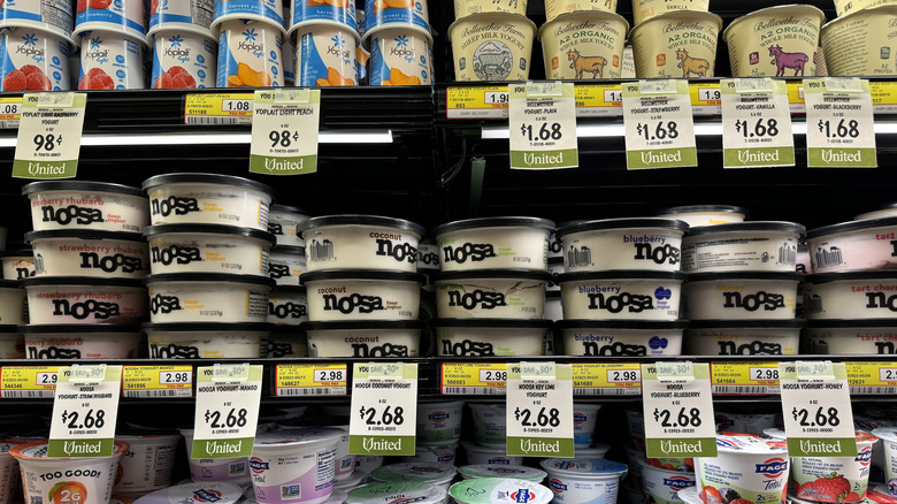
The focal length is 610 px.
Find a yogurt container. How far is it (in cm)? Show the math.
Position in the image: (622, 244)
Endpoints: (564, 246), (681, 243)
Size in the image = √((681 - 564)² + (246 - 243)²) = 117 px
Actual size ≈ 10.8 cm
Distance from the camera = focal length × actual size / size in the image = 610 × 10.8 / 117 = 56.3 cm
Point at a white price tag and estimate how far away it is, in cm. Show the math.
Position in the image: (383, 409)
Endpoints: (377, 453), (389, 363)
Size in the image = √((389 - 377)² + (453 - 363)²) = 91 px
Actual size ≈ 7.8 cm
Distance from the camera = focal length × actual size / size in the image = 610 × 7.8 / 91 = 52.3 cm
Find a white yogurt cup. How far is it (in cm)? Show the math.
Position in the image: (208, 200)
Endpoints: (147, 195), (269, 204)
Size in the image = √((269 - 147)² + (204 - 195)²) = 122 px
Actual size ≈ 11.5 cm
Distance from the camera = focal length × actual size / size in the image = 610 × 11.5 / 122 = 57.5 cm
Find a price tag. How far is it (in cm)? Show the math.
Position in the image: (677, 410)
Endpoints: (669, 363), (685, 456)
Size in the image = √((685 - 669)² + (456 - 363)²) = 94 px
Actual size ≈ 8.1 cm
Distance from the camera = focal length × actual size / size in the image = 610 × 8.1 / 94 = 52.6 cm
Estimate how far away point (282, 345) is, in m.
0.649
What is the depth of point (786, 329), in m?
0.556
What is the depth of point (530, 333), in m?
0.567
